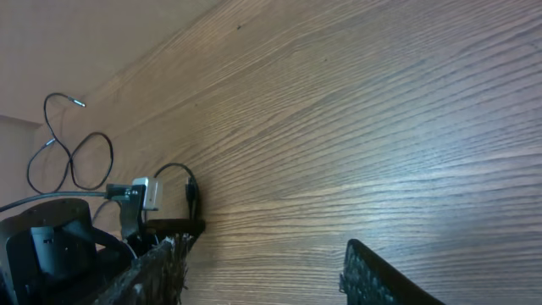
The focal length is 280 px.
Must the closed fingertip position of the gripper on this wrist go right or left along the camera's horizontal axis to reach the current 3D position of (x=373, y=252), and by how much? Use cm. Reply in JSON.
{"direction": "right", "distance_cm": 3.1}

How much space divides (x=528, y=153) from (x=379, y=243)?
0.159 m

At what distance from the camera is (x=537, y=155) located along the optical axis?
24.2cm

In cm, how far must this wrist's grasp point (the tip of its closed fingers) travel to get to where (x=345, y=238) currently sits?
25.0

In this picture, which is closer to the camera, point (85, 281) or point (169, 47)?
point (85, 281)

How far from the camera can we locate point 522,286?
0.233 m

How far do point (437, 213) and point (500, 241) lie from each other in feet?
0.172

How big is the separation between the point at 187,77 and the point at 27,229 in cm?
35.6

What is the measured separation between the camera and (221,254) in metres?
0.411

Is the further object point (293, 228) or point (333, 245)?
point (293, 228)

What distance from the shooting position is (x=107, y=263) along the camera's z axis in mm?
307

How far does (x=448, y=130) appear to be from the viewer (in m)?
0.281

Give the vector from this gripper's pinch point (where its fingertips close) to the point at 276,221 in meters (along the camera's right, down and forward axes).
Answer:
(0.011, 0.060, 0.275)

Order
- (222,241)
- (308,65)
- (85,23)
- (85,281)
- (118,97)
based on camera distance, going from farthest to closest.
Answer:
(118,97), (85,23), (222,241), (308,65), (85,281)

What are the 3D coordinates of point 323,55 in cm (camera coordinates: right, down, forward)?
(7.5, -13.0, 37.4)

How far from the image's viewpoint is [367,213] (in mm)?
310

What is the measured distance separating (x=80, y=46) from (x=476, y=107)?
0.704 meters

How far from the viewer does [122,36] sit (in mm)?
566

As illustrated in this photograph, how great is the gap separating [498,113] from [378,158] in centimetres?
11.8

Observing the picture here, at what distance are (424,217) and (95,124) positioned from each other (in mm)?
741

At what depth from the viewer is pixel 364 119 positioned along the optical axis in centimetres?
33.0

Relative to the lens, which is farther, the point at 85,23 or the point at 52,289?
the point at 85,23

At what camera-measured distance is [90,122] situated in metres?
0.709

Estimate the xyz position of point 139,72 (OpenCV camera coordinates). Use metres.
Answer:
(-0.294, -0.179, 0.622)

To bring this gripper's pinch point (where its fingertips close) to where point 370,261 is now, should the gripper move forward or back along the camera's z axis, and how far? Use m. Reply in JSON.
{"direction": "back", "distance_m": 0.020}

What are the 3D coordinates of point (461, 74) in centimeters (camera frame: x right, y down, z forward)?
(20.1, -7.9, 28.4)

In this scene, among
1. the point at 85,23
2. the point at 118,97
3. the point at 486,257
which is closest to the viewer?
the point at 486,257
